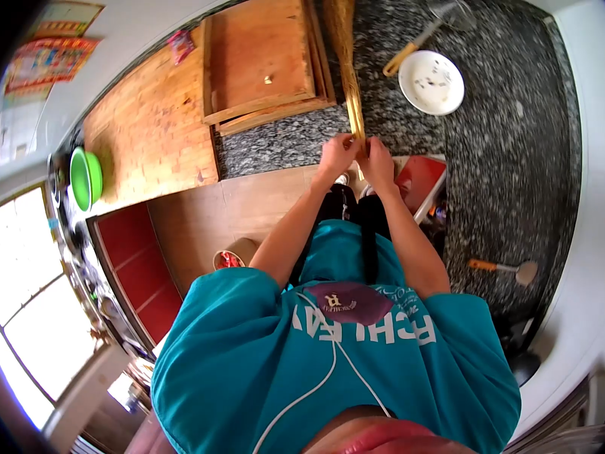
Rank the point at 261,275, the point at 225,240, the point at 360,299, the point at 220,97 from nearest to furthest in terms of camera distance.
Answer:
the point at 360,299, the point at 261,275, the point at 220,97, the point at 225,240

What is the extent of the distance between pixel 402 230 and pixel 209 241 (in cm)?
159.6

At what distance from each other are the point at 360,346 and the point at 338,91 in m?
0.58

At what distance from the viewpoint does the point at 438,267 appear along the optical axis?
34.1cm

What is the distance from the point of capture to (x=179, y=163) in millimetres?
687

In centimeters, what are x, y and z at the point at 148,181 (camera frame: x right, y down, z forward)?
(-60.4, -16.9, 74.1)

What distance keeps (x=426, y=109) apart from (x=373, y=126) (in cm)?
15.5

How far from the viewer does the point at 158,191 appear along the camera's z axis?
74.2 cm

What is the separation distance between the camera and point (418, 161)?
117.8cm

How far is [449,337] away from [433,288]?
0.11m

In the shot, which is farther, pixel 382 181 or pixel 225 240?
pixel 225 240

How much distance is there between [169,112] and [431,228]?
1.34m

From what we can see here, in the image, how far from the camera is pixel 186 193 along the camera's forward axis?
1.54 meters

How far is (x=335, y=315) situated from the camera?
296 millimetres

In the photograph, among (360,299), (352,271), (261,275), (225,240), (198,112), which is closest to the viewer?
(360,299)

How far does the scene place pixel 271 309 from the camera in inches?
12.39

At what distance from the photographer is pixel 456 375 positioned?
17.6 cm

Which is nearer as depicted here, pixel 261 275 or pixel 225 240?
pixel 261 275

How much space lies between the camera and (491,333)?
0.22 m

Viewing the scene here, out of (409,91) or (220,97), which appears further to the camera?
(220,97)

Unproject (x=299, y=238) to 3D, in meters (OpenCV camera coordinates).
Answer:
(-0.005, 0.021, 0.428)

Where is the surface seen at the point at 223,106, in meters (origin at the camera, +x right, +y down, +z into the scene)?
(-0.215, -0.313, 0.526)

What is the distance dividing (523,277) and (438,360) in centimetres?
73.7
